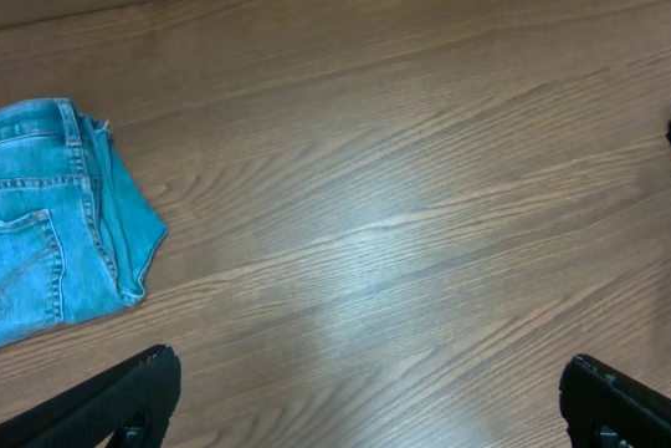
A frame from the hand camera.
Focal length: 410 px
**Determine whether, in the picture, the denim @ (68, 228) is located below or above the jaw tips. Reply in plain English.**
The denim @ (68, 228) appears above the jaw tips in the picture.

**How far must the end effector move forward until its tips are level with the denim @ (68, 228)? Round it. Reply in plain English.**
The denim @ (68, 228) lies ahead of the gripper tips, along the gripper axis, by 29 cm.

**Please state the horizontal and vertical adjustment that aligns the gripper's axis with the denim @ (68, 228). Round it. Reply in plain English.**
In gripper coordinates, pointing the fingers straight at the denim @ (68, 228) calls for a shift of 31 cm left and 11 cm down.

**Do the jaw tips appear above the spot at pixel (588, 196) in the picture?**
No.

